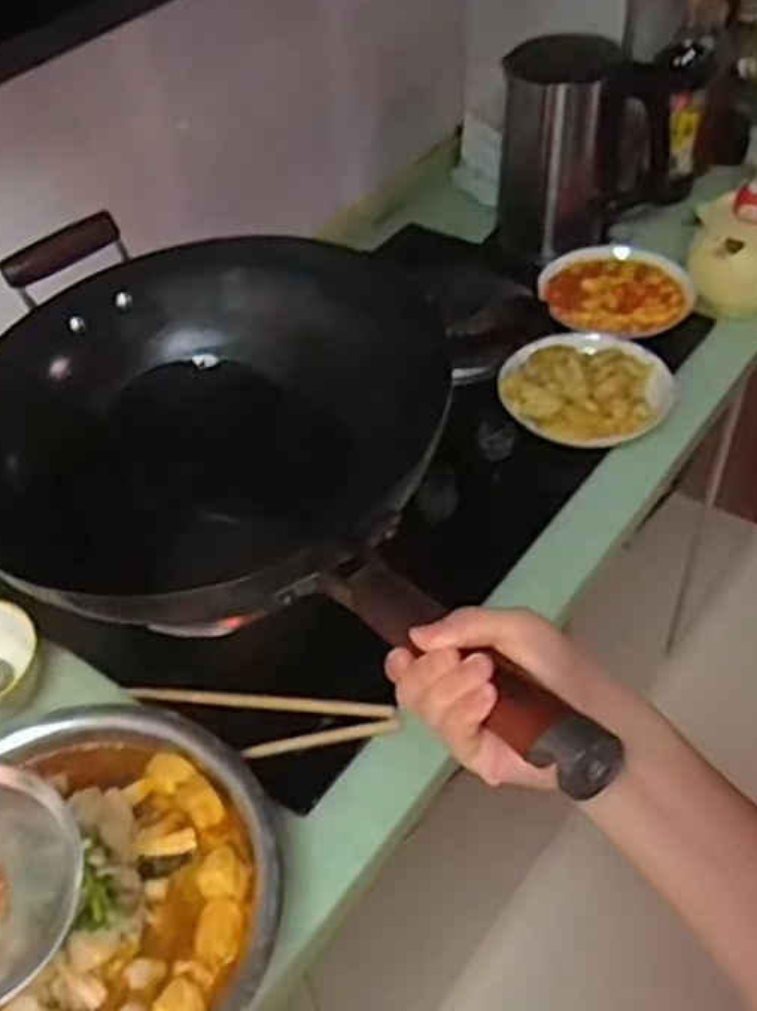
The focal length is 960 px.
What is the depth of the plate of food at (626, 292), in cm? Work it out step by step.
Opposite edges: (537, 279), (695, 302)
True size: about 18.7 cm
Apparent size = sqrt((695 - 537)^2 + (302 - 279)^2) = 160 px
Distance from the camera = focal length * true size / apparent size = 960 * 18.7 / 160 = 112.2 cm
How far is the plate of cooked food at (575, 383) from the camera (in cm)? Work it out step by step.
Opposite edges: (497, 390), (674, 390)
True size: about 18.6 cm
Apparent size = 674 - 497 = 177 px
Distance from the camera = focal length * true size / apparent size = 960 * 18.6 / 177 = 100.9 cm
